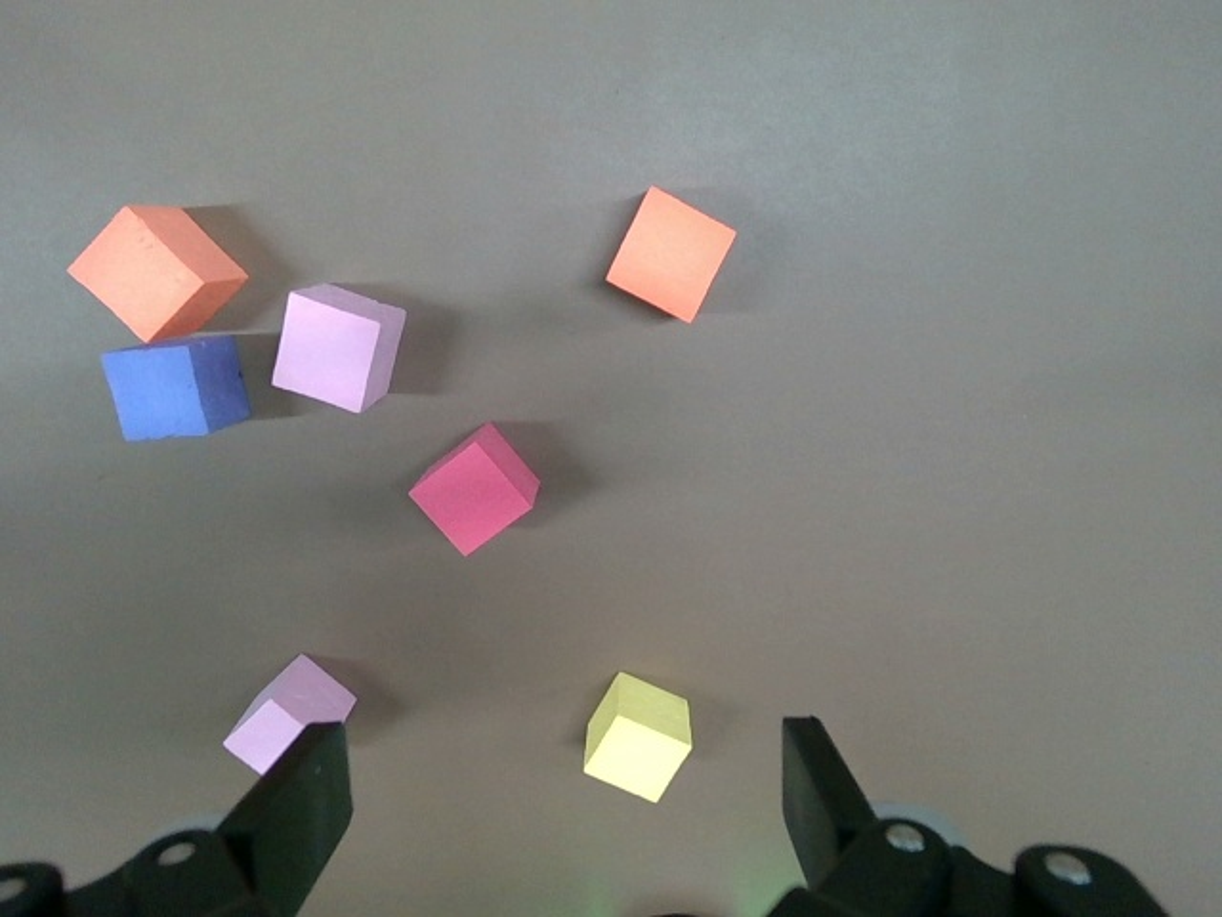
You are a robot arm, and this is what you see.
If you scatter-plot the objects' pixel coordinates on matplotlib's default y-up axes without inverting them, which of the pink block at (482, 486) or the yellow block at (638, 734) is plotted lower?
The pink block.
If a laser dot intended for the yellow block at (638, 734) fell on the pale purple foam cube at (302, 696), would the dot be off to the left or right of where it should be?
Left.
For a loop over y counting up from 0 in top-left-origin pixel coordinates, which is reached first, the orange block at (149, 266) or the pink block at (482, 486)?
The orange block.
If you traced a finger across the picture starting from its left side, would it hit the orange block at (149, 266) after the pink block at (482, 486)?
No.
